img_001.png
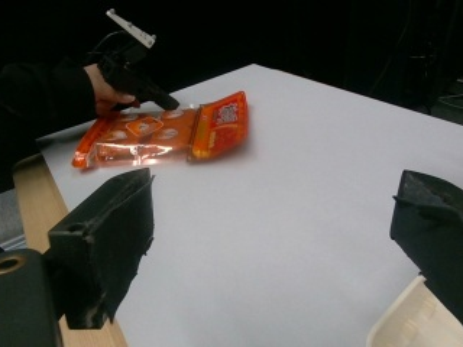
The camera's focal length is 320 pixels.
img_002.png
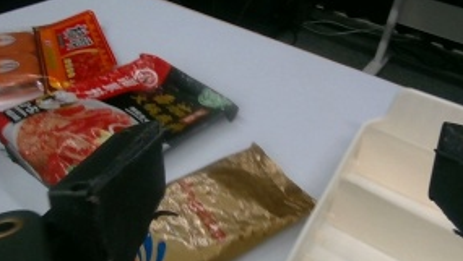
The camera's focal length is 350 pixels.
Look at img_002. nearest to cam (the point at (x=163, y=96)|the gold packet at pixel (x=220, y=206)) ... The gold packet at pixel (x=220, y=206)
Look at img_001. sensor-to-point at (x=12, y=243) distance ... 129.1 centimetres
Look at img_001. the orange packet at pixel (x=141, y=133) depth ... 50.2 centimetres
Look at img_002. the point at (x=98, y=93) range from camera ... 39.9 centimetres
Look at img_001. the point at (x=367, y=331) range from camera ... 23.1 centimetres
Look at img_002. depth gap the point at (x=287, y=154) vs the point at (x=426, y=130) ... 5.6 centimetres
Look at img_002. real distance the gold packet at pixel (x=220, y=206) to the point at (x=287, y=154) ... 11.4 centimetres
